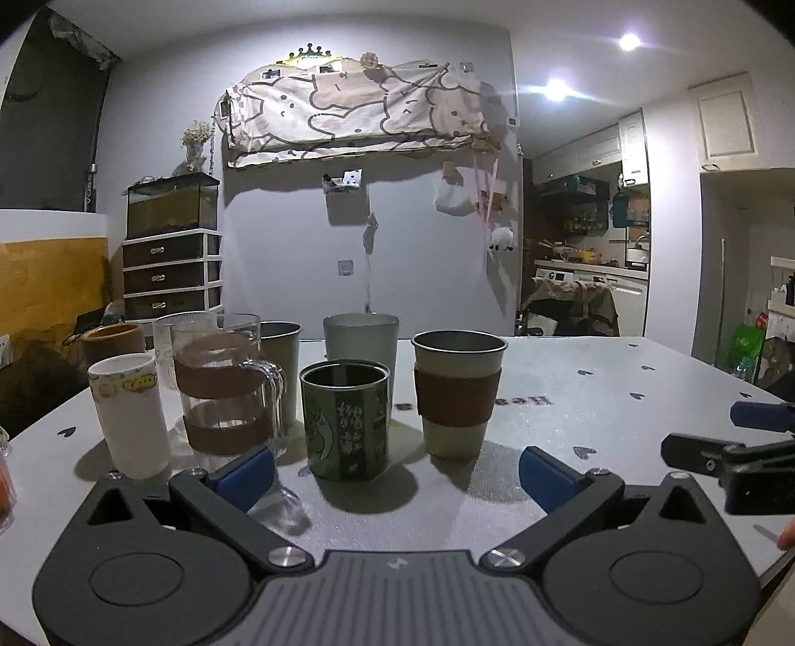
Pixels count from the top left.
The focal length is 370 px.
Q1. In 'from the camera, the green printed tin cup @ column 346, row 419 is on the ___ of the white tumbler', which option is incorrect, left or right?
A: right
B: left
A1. B

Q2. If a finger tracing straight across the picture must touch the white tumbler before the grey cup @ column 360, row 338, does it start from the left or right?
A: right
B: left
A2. B

